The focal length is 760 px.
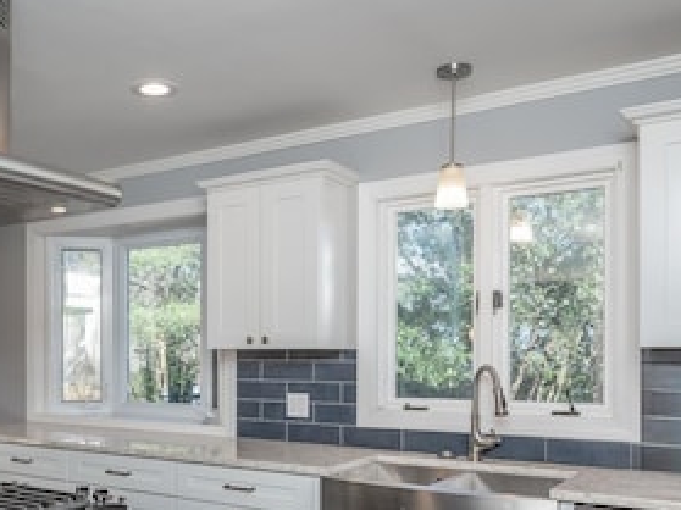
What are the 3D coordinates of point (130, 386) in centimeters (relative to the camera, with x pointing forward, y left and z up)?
(438, 127, -79)

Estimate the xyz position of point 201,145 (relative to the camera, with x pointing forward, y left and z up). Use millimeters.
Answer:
(3927, 728, 555)

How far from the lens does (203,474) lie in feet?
10.1

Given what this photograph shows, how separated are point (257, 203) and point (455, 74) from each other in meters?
1.00

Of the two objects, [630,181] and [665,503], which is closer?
[665,503]

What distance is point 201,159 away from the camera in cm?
406

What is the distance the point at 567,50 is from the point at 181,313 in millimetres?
2336

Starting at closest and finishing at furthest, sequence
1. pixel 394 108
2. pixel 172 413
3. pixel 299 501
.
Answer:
pixel 299 501 → pixel 394 108 → pixel 172 413

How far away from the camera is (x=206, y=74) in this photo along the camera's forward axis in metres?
2.97

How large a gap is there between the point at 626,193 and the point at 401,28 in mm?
1100

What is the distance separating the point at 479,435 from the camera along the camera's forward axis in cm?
313

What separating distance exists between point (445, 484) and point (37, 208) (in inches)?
73.6

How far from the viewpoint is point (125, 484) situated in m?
3.24

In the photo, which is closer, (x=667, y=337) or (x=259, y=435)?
(x=667, y=337)

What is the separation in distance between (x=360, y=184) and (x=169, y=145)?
1019mm

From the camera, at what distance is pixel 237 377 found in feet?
12.5

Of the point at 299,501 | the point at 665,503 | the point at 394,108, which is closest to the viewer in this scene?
the point at 665,503

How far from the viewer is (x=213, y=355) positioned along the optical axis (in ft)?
13.2

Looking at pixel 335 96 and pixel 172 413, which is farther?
pixel 172 413

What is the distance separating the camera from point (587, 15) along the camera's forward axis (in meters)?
2.70

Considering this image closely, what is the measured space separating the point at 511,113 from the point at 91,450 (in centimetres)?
235

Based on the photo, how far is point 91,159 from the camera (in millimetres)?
4094

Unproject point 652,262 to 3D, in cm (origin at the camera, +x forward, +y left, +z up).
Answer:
(278, -101, -4)
